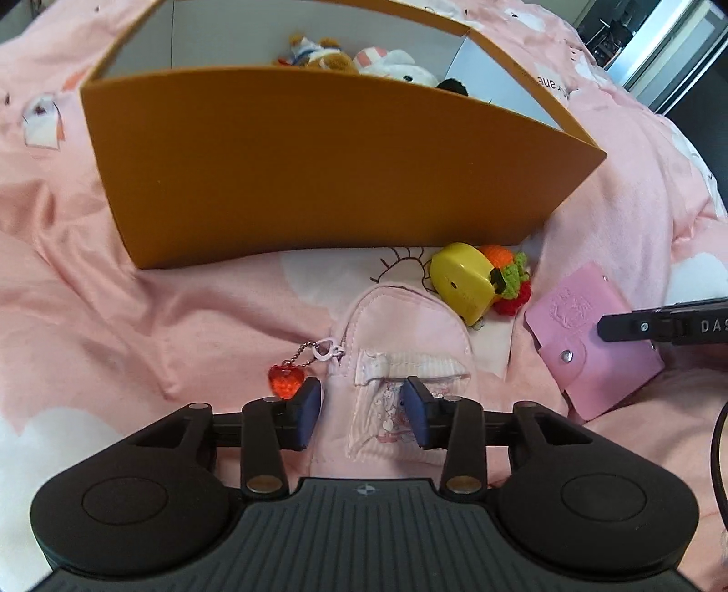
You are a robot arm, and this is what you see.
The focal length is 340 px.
Depth comparison between the surface at (545, 161) and the surface at (308, 408): which is farther?
The surface at (545, 161)
Please verify whether the lens is less than 0.08m from the surface at (229, 339). Yes or no?
No
What's the spatial distance between the surface at (342, 267) and the surface at (229, 339) in m?
0.078m
In the actual world, the surface at (386, 229) is how far from the surface at (461, 194) in m?
0.050m
what is distance of the surface at (461, 194) to the camera
Give it in m.
0.190m
